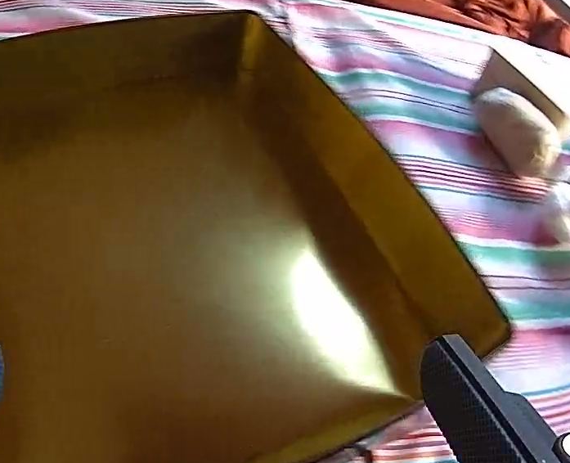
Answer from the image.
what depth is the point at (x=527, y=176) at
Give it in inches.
14.1
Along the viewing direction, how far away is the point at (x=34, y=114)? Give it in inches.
11.5
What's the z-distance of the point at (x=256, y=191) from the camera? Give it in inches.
11.5
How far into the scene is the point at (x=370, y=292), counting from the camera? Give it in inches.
10.4
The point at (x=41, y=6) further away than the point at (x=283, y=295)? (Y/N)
Y.
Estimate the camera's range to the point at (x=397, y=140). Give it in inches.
13.9
